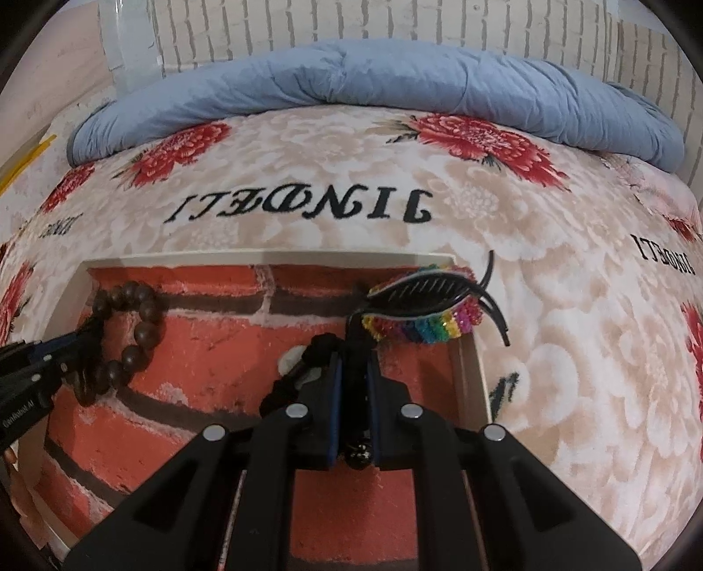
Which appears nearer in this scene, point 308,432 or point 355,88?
point 308,432

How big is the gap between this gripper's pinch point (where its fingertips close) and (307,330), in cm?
4.4

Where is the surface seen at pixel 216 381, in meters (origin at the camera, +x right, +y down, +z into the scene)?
(-0.081, 0.055, 0.139)

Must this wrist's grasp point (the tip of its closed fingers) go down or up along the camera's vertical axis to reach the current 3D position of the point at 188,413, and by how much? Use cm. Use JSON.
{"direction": "down", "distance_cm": 3.7}

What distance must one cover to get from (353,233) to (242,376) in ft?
0.451

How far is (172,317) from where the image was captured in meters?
0.165

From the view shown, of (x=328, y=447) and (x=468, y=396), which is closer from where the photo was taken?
(x=328, y=447)

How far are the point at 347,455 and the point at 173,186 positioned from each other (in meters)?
0.378

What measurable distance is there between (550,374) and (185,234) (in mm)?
323

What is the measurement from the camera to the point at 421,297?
128 mm

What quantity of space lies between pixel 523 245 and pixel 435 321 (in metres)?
0.147

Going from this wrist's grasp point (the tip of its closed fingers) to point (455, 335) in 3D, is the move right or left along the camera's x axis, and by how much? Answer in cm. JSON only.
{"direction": "right", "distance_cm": 4.7}

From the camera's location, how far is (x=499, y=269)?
7.45 inches

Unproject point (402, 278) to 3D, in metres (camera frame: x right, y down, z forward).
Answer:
(0.026, -0.005, 0.141)

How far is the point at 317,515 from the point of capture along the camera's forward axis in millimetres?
97

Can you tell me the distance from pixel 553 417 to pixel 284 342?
17.4 cm

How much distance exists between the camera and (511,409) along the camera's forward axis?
12.7 cm

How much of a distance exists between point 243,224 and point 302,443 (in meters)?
0.208

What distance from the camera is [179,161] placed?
14.00 inches

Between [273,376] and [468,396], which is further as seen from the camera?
[273,376]

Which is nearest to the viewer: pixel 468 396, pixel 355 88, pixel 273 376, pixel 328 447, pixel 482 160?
pixel 328 447

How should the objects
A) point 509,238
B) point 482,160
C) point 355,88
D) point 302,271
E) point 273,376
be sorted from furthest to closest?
point 355,88, point 482,160, point 509,238, point 302,271, point 273,376

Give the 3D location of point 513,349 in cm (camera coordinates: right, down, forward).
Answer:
(10.4, 4.0, 15.0)

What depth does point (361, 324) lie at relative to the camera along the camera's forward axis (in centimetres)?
14.1

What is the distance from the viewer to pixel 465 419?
0.116 metres

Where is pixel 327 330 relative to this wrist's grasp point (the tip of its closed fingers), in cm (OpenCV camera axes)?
(-1.6, -1.1, 3.2)

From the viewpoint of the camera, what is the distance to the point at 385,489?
4.16 inches
